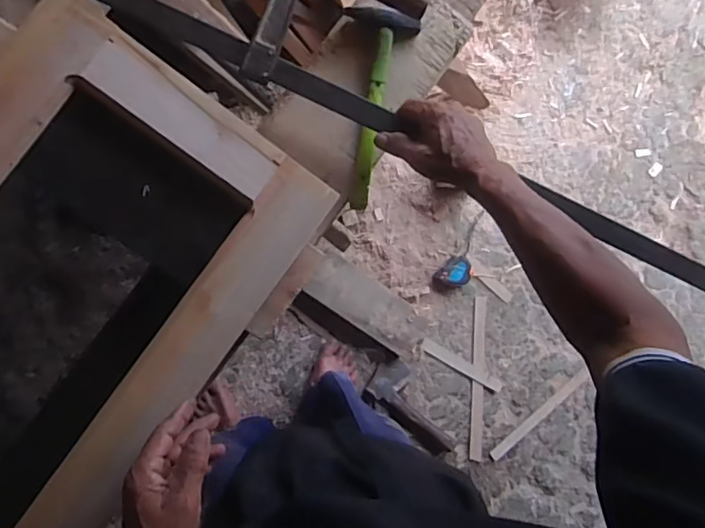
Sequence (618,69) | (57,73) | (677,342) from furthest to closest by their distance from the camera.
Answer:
(618,69) → (57,73) → (677,342)

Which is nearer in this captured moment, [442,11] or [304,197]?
[304,197]

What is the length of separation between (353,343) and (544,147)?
2.300 feet

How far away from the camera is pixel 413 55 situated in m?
0.678

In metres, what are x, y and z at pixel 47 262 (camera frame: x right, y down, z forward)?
(-0.634, -0.004, 1.157)

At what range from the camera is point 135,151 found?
575mm

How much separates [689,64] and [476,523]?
152.2 cm

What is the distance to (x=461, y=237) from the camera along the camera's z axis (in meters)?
1.402

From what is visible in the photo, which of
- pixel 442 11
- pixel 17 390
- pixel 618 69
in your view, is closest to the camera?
pixel 442 11

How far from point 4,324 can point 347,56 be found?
2.960 feet

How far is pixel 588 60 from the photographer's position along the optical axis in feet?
4.684

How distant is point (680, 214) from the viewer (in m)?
1.472

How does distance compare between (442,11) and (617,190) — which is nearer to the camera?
(442,11)

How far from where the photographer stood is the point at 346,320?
1.314 m

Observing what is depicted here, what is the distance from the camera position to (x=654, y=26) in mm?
1437

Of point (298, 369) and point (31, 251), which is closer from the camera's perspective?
point (31, 251)

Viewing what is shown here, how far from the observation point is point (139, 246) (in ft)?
1.968

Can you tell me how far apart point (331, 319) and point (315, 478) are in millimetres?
830

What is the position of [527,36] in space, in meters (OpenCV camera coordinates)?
(0.442, -0.575, 1.396)

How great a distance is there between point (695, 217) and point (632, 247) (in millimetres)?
1011

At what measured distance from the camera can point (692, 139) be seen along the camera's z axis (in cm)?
146.1

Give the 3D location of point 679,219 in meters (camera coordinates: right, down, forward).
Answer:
(0.870, -0.118, 1.469)

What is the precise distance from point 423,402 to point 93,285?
81.1 cm
